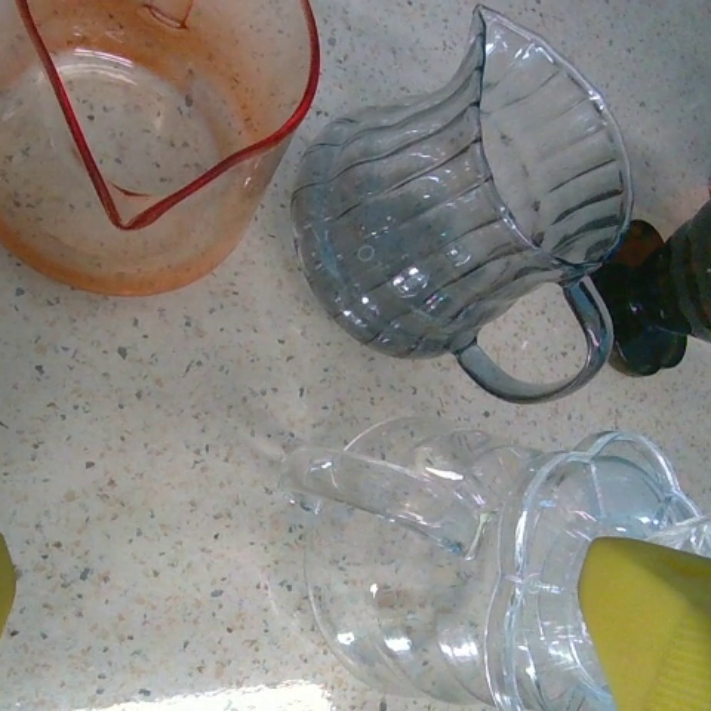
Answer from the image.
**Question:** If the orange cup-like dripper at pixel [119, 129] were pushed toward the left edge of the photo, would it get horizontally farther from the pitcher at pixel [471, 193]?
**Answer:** yes

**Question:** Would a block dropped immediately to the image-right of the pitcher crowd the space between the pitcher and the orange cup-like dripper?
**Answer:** no

